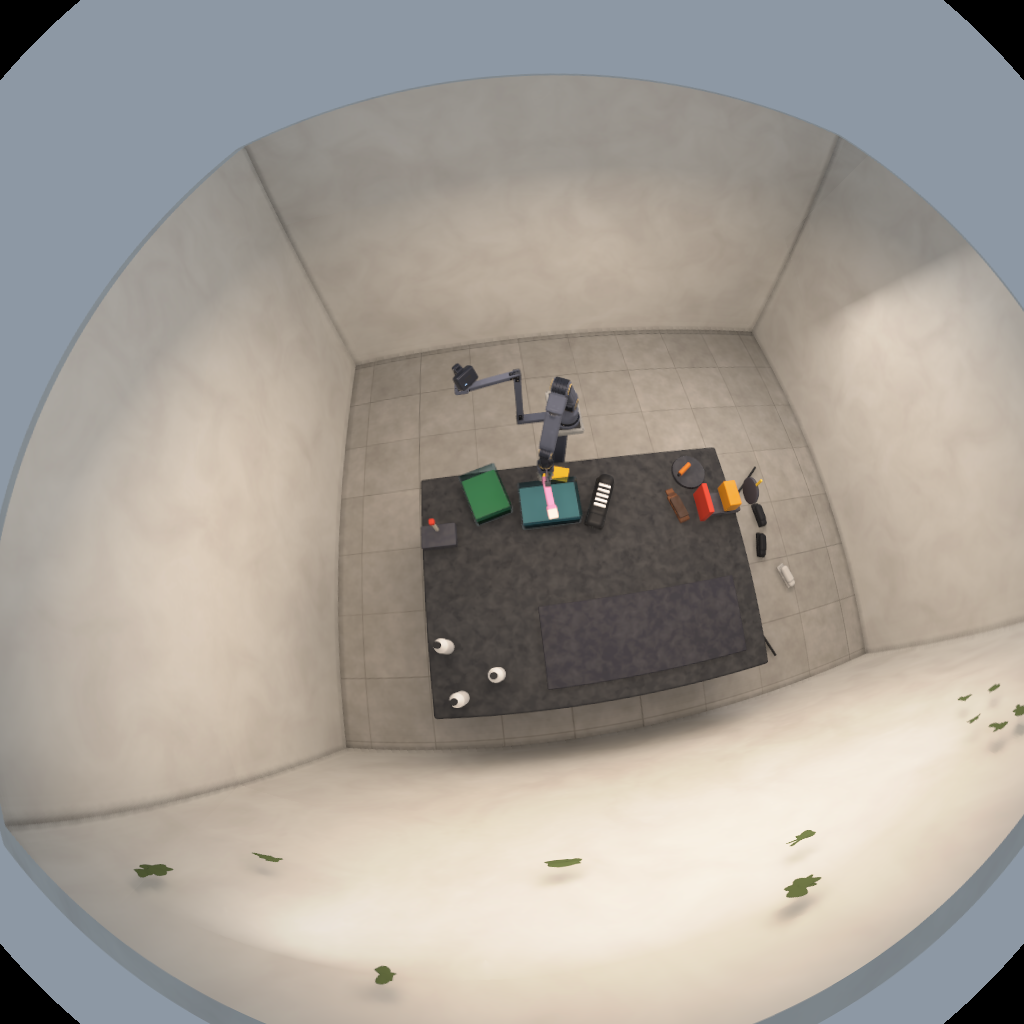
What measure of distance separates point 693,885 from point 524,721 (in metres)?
1.931

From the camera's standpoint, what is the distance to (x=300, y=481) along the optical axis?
2.345 meters

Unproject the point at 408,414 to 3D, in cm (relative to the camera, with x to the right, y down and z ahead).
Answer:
(-85.6, -80.7, 320.1)

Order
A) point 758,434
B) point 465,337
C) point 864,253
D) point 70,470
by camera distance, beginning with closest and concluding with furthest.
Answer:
point 70,470 → point 864,253 → point 758,434 → point 465,337

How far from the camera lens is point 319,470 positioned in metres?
2.631

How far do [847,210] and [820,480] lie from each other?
88.60 inches

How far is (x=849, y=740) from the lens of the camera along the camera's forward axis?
0.907 metres

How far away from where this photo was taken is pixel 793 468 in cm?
282.0

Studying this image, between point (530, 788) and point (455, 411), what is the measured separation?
2699 millimetres

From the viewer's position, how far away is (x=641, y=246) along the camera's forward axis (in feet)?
8.302

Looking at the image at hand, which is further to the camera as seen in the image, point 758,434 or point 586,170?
point 758,434

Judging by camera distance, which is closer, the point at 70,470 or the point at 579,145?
the point at 70,470

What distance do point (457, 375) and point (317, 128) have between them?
76.93 inches

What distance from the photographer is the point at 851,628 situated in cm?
230.3

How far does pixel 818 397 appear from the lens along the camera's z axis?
2.624 m

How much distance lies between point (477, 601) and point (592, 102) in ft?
9.643

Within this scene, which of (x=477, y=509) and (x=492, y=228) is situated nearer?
(x=477, y=509)

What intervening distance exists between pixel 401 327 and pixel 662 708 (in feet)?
11.635

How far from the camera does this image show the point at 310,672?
2102 millimetres

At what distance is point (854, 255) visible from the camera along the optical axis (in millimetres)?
1723

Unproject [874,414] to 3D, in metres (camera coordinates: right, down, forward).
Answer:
(2.605, -0.701, 2.013)

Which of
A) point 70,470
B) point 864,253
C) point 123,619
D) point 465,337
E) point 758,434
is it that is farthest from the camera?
point 465,337

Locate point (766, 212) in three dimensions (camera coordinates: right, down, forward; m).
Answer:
(1.982, -2.332, 2.082)
